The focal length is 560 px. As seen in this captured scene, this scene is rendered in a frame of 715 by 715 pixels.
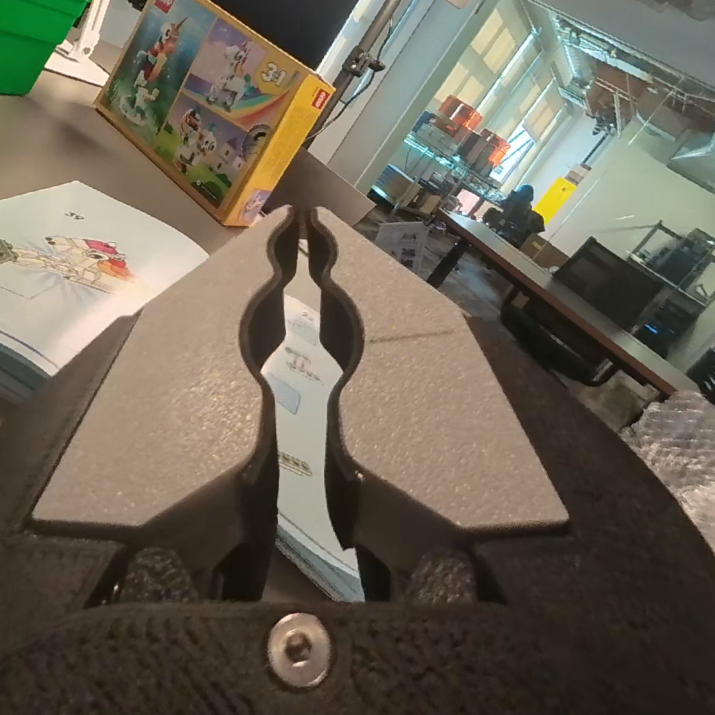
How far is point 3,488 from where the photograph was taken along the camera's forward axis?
2.69 inches

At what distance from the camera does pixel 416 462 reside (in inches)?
2.98

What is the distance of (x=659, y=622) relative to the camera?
64 millimetres

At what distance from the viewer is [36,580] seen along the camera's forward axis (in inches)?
2.42

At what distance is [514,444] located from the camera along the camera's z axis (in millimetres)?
79
